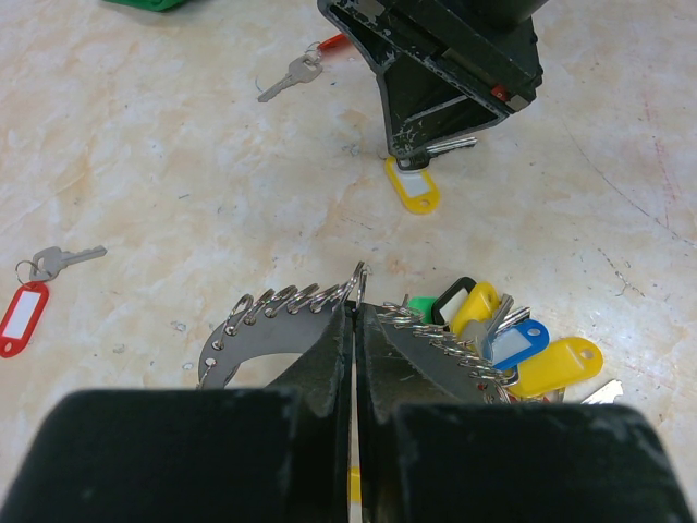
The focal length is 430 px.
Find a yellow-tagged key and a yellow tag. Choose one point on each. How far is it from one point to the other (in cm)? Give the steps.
Yellow-tagged key: pixel (572, 360), depth ≈ 20.2 cm
Yellow tag: pixel (419, 195), depth ≈ 25.7 cm
Gap in the image plane ≈ 10.8 cm
Depth gap = 25.7 - 20.2 = 5.5 cm
Distance = √(gap in the image plane² + depth gap²) = √(10.8² + 5.5²) = 12.1 cm
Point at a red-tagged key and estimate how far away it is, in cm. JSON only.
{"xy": [20, 320], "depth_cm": 26.3}
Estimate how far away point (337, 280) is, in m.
0.245
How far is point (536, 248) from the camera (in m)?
0.234
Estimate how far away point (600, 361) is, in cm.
20.2
